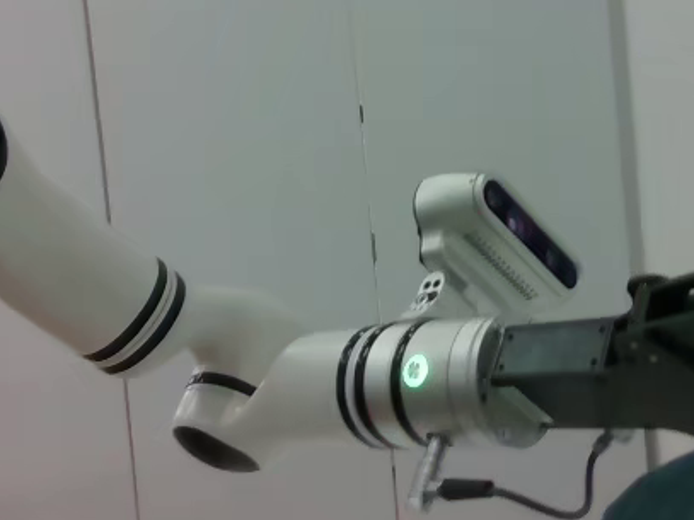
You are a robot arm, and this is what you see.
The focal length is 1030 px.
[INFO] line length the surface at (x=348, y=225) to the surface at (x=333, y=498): 0.39 m
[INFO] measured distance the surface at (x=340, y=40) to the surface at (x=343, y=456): 0.59 m
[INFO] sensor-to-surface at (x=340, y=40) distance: 1.43 m
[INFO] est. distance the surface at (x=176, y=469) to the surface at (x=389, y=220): 0.47 m
